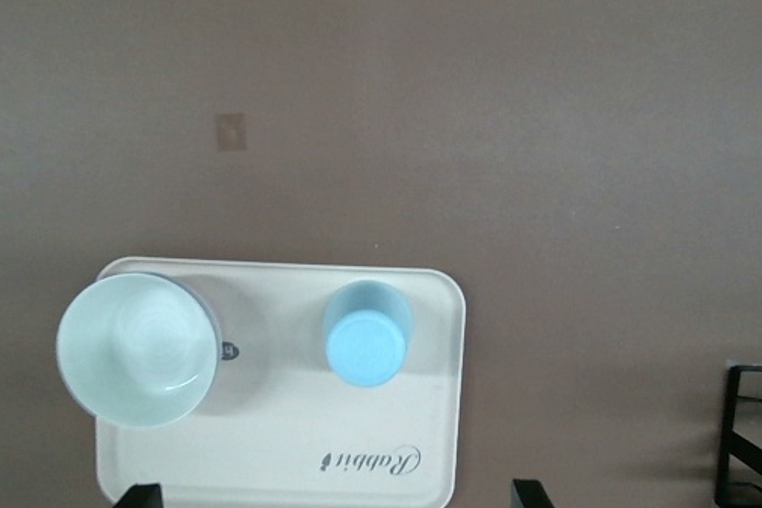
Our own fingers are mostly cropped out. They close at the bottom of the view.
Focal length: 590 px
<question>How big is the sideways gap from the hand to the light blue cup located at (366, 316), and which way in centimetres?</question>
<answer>right 0.3</answer>
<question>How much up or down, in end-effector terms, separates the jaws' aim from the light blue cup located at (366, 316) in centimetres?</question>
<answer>up 0.9</answer>
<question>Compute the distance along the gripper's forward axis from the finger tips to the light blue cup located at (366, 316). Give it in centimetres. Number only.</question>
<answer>24.4</answer>
